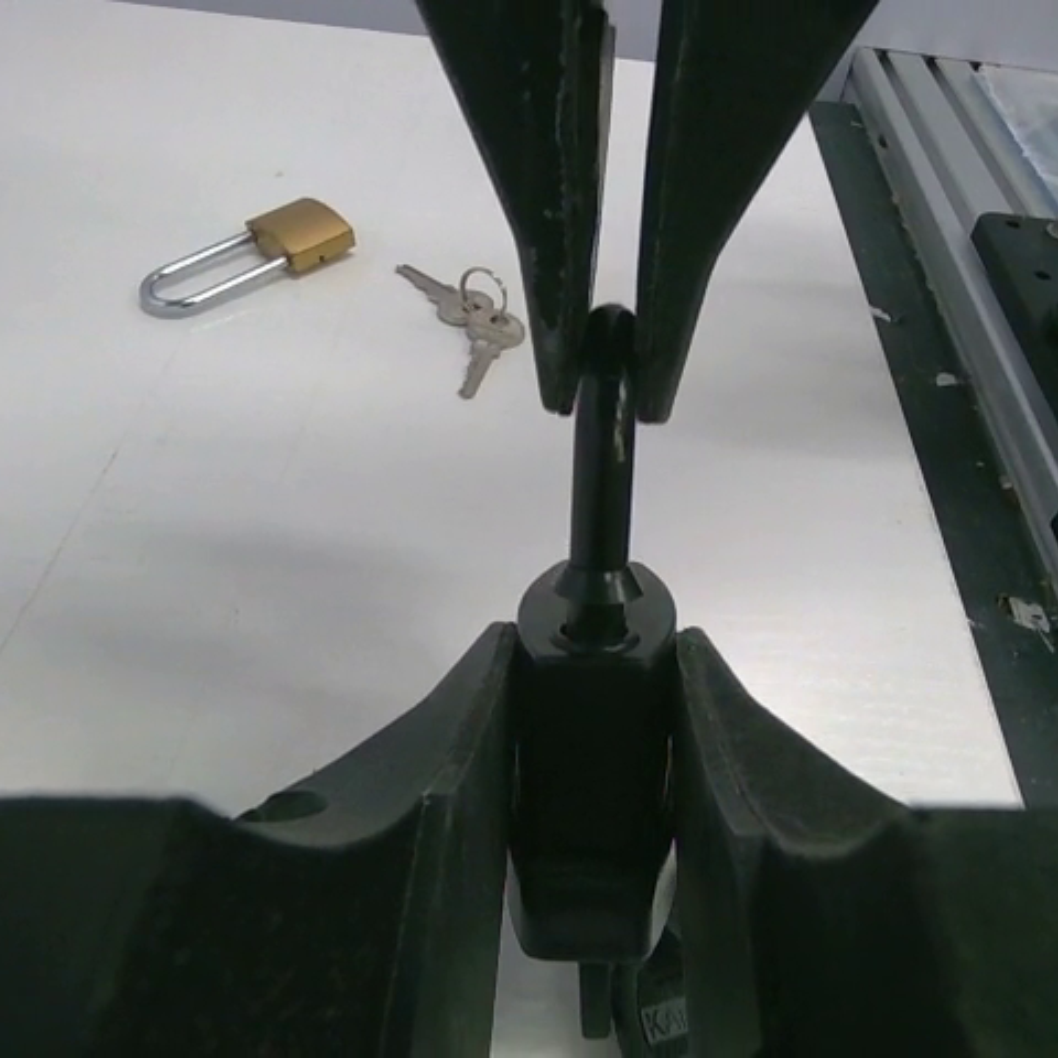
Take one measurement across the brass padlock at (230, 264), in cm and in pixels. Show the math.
Physical size ≈ 7.5 cm
Endpoints: (141, 302), (342, 218)
Size in pixels = √((342 − 141)² + (302 − 218)²) = 218 px
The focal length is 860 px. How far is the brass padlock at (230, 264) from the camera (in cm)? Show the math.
Distance = focal length × physical size / size in pixels = 860 × 7.5 / 218 = 29.6 cm
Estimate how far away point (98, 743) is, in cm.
18.3
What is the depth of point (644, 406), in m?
0.124
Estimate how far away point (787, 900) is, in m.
0.046
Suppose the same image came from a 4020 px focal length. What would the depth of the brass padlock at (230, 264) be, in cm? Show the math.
Distance = focal length × physical size / size in pixels = 4020 × 7.5 / 218 = 138.3 cm
